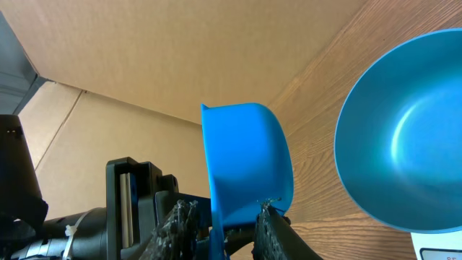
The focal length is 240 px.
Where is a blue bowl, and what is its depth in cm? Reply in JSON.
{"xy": [398, 144], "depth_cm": 26.2}
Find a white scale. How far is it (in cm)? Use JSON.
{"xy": [437, 246], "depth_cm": 22.6}
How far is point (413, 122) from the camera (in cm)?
25.4
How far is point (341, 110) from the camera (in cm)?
27.7
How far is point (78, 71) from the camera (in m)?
0.704
